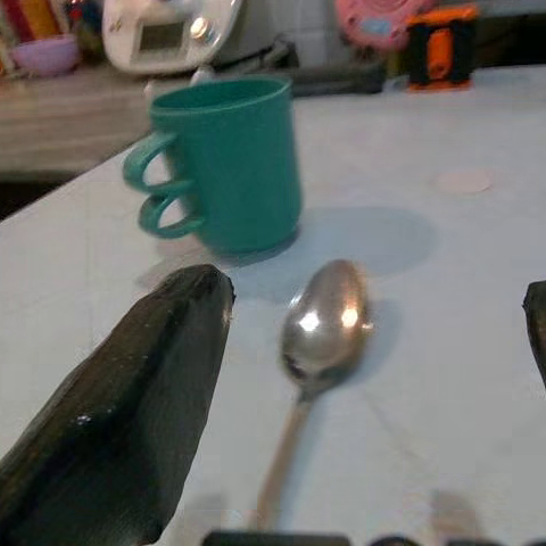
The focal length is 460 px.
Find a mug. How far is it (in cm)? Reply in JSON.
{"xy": [222, 135], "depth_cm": 23.4}
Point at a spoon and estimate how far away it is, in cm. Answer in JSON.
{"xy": [325, 329], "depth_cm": 20.4}
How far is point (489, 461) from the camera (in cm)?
16.3
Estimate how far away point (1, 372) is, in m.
0.227
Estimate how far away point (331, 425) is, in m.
0.181
